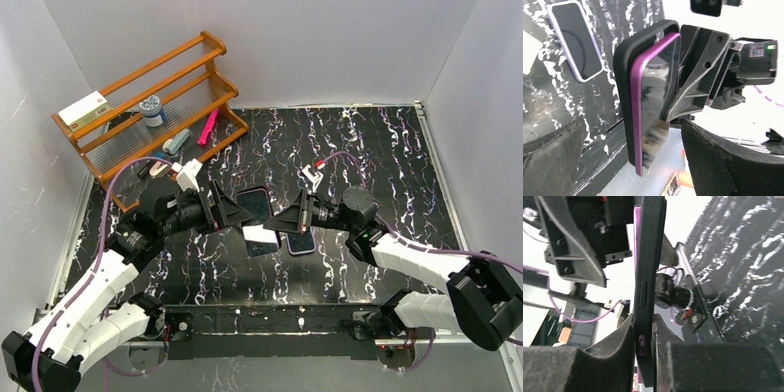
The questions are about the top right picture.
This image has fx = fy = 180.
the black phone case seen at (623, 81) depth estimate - 116 millimeters
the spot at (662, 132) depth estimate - 195 millimeters
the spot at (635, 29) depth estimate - 527 millimeters
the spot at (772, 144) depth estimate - 463 millimeters
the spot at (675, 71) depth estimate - 171 millimeters
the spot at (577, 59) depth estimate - 339 millimeters
